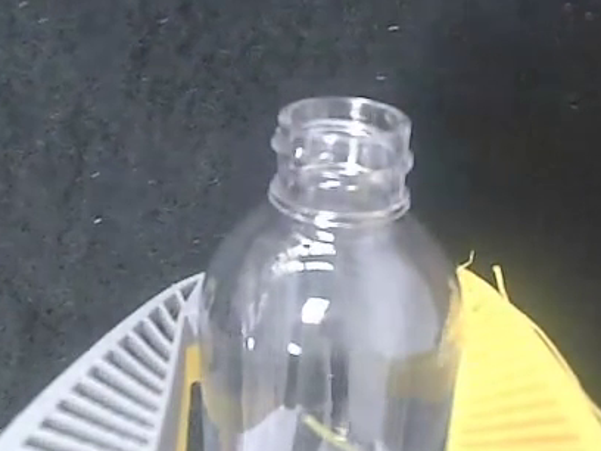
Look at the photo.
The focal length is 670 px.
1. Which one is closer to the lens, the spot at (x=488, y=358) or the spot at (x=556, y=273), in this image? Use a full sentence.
Of the spot at (x=488, y=358) and the spot at (x=556, y=273), the shallower in depth is the spot at (x=488, y=358).
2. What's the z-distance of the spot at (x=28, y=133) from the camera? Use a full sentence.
The scene depth at the spot at (x=28, y=133) is 174 mm.
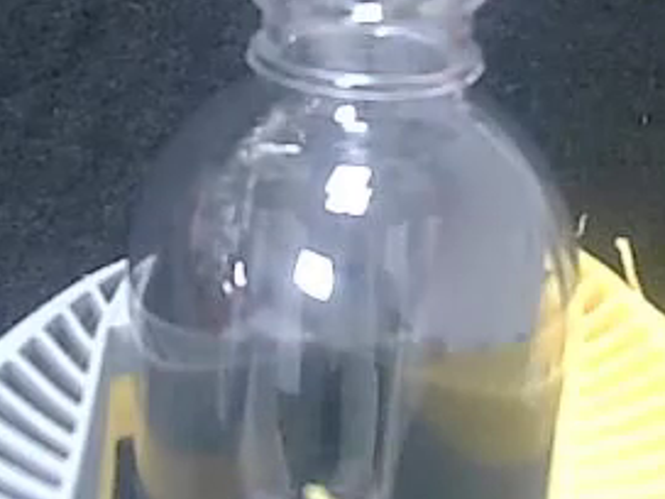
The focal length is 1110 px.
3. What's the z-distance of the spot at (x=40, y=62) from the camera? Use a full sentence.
The scene depth at the spot at (x=40, y=62) is 179 mm.
